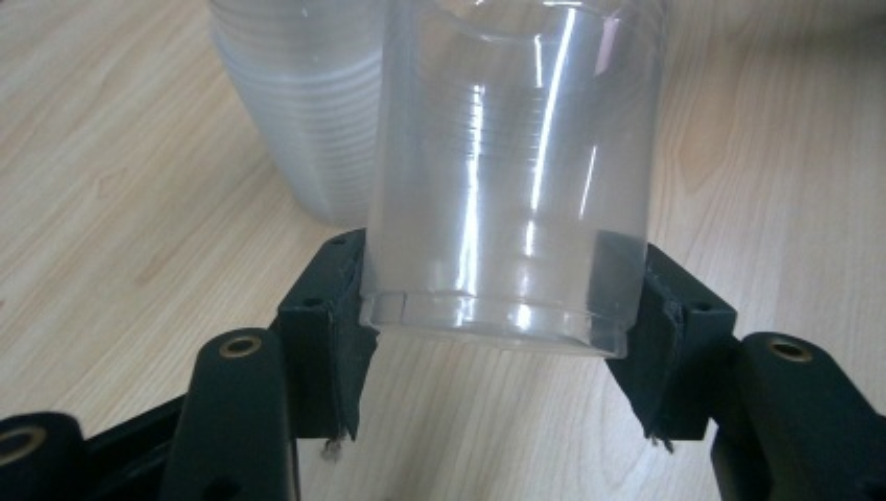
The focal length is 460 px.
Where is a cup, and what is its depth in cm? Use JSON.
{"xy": [508, 213], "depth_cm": 7.6}
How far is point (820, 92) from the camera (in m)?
0.258
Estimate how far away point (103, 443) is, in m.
0.061
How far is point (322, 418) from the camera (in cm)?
7.7
